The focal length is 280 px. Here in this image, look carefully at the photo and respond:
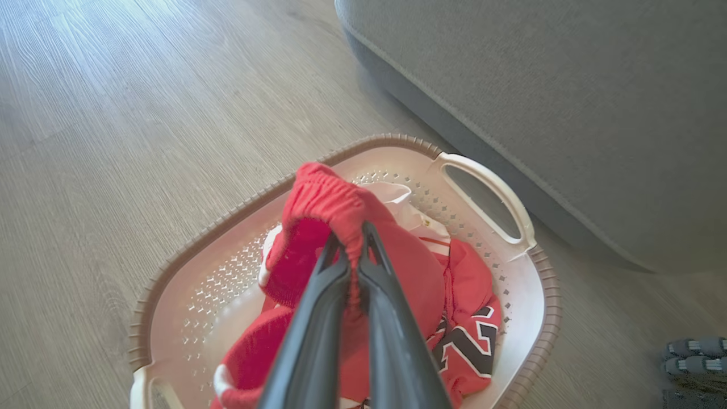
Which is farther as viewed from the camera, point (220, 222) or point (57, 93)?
point (57, 93)

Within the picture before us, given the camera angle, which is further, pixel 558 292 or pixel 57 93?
pixel 57 93

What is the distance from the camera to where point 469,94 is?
309 millimetres

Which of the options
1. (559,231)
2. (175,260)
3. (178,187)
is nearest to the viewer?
(175,260)

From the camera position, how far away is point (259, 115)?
0.457 metres

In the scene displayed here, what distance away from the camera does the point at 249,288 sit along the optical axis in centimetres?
27.5

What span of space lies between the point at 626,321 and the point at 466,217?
350 millimetres

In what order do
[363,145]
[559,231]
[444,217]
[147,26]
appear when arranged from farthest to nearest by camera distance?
[147,26]
[559,231]
[444,217]
[363,145]

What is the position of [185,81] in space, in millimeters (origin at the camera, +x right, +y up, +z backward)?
(-310, 235, -471)

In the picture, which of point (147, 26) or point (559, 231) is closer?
point (559, 231)

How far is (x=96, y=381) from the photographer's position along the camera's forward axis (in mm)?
291

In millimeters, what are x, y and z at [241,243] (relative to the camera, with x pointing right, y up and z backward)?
(-106, -25, -241)

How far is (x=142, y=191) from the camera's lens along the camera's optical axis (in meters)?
0.384

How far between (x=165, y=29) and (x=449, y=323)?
712 millimetres

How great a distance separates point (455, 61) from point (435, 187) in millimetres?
143

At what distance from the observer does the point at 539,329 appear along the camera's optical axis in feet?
0.709

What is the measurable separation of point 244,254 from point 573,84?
32.7 cm

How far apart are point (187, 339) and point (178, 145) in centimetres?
32.4

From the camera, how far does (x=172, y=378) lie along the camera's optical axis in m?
0.190

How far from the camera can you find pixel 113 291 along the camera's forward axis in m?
0.330

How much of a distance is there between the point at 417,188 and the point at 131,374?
15.07 inches

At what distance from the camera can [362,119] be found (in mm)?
476

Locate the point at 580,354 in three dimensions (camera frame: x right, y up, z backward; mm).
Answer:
(303, -193, -367)
